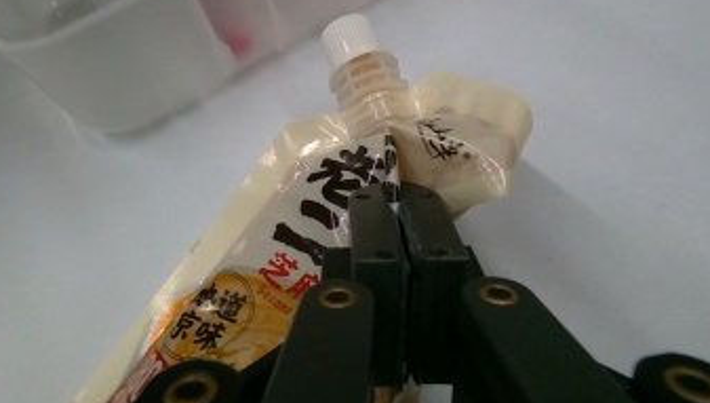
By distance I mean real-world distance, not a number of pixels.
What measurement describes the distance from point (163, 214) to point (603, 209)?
13.8cm

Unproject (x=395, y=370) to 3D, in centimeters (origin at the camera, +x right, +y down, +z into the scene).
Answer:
(0.7, 2.8, 7.7)

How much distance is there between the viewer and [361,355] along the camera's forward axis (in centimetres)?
5.7

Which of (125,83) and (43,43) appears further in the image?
(125,83)

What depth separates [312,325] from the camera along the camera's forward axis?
2.45 inches

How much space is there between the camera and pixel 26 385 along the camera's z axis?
4.98 inches

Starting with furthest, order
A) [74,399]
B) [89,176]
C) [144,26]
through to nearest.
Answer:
[89,176] → [144,26] → [74,399]

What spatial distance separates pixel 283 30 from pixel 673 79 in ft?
0.467

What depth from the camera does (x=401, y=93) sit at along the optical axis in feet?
0.321

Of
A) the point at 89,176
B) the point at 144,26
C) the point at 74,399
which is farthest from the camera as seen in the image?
the point at 89,176

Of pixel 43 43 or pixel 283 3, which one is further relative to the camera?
pixel 283 3

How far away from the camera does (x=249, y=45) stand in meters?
0.176

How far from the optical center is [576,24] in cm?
17.6

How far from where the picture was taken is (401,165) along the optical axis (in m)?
0.097

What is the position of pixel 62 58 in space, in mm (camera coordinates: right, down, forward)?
(-89, -44, 137)

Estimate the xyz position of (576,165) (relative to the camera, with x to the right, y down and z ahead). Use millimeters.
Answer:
(68, -11, 141)

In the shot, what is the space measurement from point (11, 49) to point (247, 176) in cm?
7.7

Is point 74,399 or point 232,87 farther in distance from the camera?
point 232,87

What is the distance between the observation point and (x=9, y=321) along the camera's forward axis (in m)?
0.139

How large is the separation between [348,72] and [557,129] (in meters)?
0.081

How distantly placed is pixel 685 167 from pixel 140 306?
0.166 metres

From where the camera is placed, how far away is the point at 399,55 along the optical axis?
18.1 cm

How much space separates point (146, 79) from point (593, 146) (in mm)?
151
